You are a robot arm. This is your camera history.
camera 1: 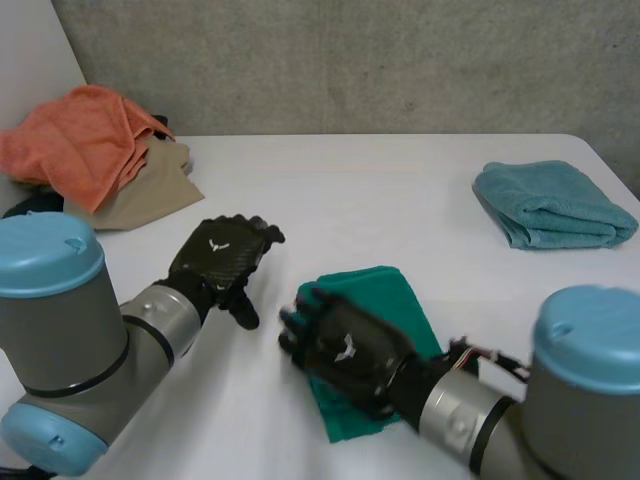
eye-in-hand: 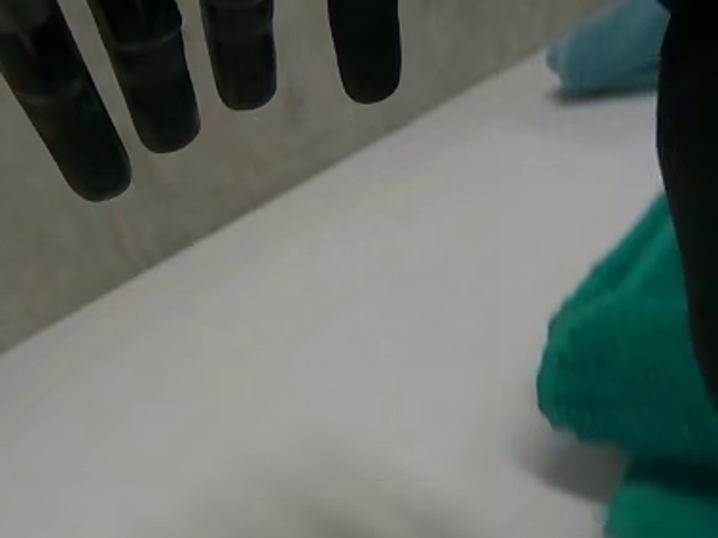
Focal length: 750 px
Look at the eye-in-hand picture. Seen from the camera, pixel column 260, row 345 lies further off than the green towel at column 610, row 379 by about 222 millimetres.
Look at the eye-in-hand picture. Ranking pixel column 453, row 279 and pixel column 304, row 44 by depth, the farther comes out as pixel column 304, row 44.
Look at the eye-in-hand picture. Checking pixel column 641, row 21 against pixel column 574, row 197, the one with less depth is pixel column 574, row 197.
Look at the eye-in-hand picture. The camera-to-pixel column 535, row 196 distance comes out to 469 millimetres.
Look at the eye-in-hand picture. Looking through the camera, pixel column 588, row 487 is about 227 millimetres away.
